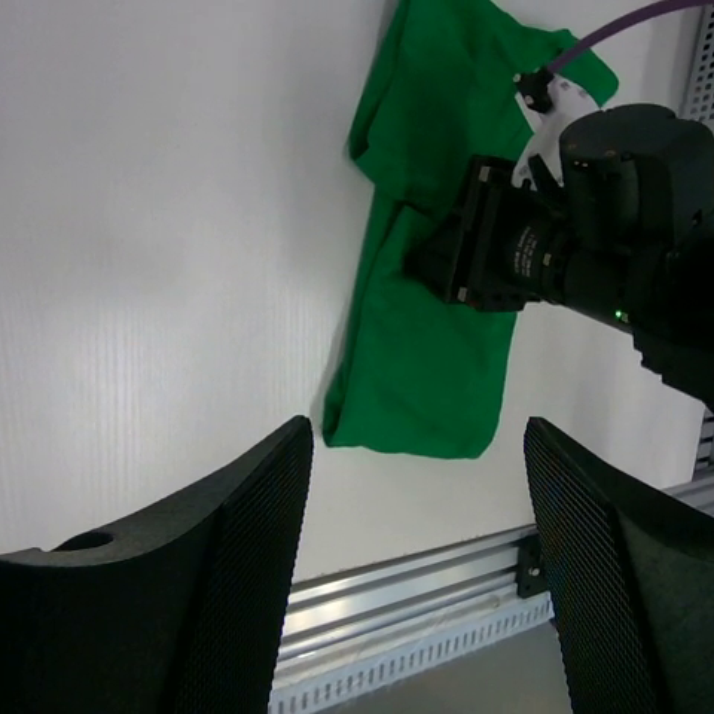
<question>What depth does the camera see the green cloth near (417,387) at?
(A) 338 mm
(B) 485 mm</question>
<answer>B</answer>
